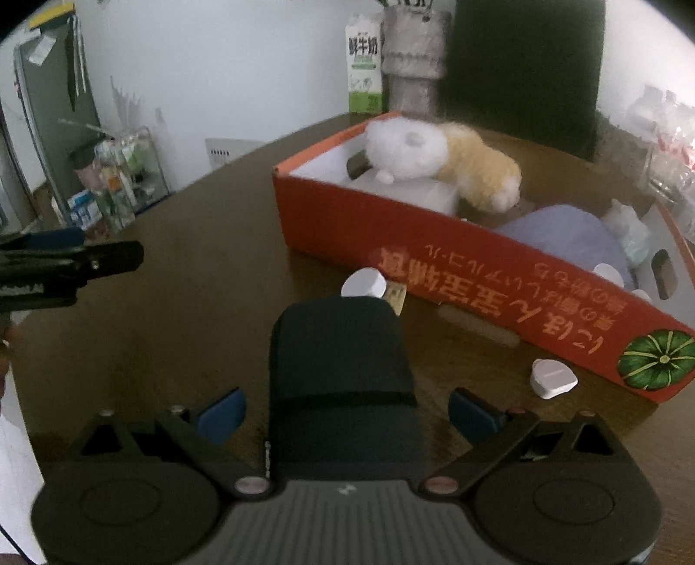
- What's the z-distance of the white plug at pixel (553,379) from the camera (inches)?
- Somewhere near 6.2 inches.
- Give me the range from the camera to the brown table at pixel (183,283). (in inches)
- It's 9.9 inches away.
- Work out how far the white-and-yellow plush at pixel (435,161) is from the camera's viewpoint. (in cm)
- Depth: 23.3 centimeters.
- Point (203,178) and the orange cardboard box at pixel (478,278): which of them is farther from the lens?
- Point (203,178) sits farther back.
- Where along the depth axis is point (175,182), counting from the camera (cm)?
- 145.0 centimeters, roughly.
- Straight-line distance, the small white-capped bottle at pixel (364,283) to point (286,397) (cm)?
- Approximately 10.2 centimeters.
